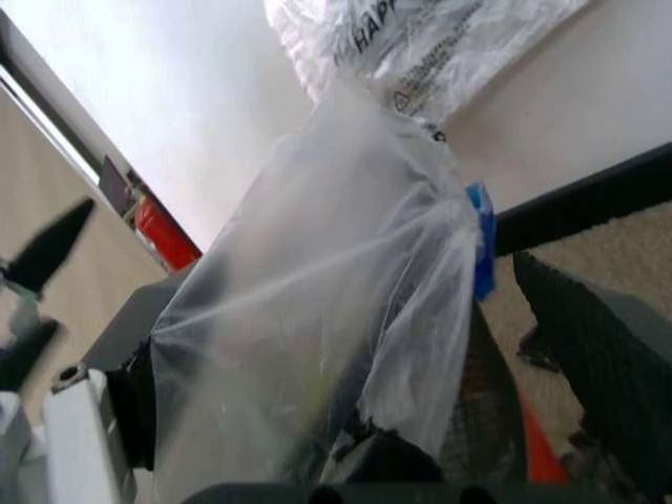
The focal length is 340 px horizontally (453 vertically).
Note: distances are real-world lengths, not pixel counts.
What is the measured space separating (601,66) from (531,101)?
5.7 centimetres

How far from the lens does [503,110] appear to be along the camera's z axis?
0.357 meters

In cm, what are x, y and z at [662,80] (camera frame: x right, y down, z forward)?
(28.8, -11.5, 29.5)

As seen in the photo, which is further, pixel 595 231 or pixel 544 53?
pixel 595 231

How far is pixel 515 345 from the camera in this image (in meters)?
0.386

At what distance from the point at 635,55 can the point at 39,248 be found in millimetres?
480

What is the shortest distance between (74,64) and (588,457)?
0.990 metres

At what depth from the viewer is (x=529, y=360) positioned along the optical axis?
0.365 metres

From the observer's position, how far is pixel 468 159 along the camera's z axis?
0.401m

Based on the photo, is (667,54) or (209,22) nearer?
(667,54)

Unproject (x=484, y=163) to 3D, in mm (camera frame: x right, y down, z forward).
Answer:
(180, -82, 400)

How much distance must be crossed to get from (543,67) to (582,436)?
0.255 metres

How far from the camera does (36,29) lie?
0.722 m

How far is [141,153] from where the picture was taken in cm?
80.2

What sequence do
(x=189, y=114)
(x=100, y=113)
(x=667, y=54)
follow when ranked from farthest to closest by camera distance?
(x=100, y=113) → (x=189, y=114) → (x=667, y=54)

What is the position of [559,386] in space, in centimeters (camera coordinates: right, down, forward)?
(22.2, 9.6, 33.0)

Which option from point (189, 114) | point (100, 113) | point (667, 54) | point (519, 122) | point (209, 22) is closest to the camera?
point (667, 54)

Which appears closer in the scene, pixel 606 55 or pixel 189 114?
pixel 606 55

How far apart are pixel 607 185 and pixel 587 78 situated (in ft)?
0.311

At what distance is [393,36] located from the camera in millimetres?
339

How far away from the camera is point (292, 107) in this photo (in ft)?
1.708

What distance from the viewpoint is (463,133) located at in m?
0.384

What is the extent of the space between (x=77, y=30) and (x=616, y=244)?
919mm
